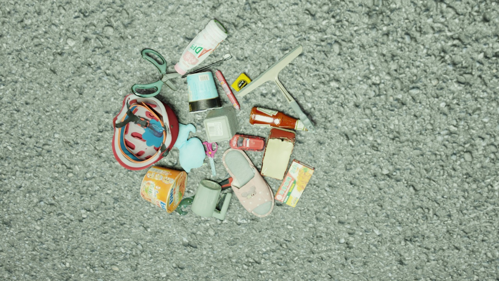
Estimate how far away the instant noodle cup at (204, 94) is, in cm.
113.4
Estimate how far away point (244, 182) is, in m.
1.197
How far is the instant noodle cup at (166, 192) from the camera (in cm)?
123.4
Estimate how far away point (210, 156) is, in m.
1.238
